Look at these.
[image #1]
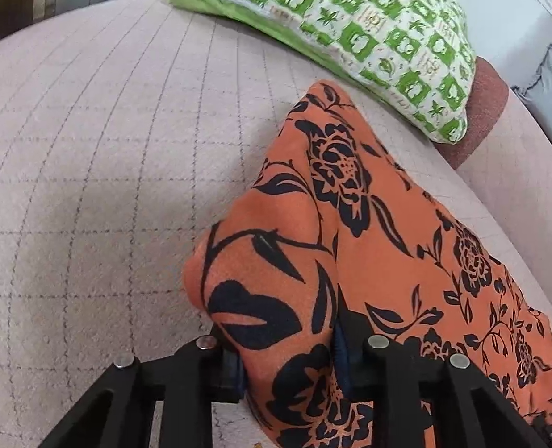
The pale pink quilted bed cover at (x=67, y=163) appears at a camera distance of 5in.
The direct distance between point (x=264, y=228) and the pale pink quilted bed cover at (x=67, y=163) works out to 5in.
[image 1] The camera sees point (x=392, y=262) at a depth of 6in.
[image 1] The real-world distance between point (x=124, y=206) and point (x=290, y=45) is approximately 12in.
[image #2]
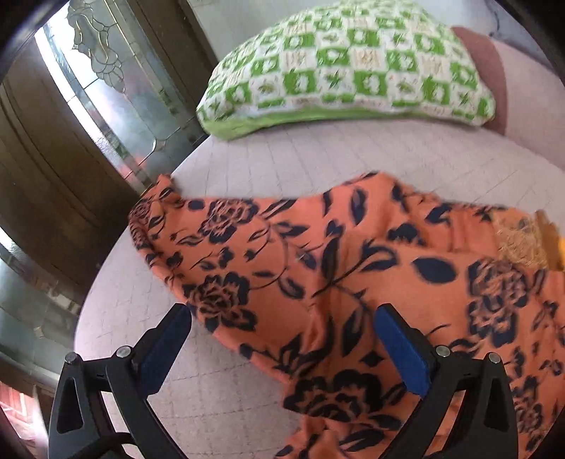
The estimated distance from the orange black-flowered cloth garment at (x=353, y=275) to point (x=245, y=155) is 10in.
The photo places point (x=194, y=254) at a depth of 9in.
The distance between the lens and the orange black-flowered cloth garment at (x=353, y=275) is 5in.
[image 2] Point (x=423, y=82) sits 7in from the camera.
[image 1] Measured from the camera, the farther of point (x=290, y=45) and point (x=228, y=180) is point (x=290, y=45).
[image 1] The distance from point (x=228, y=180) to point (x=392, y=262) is 5in.
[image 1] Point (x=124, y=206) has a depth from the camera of 5in.
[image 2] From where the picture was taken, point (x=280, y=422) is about 4in away.
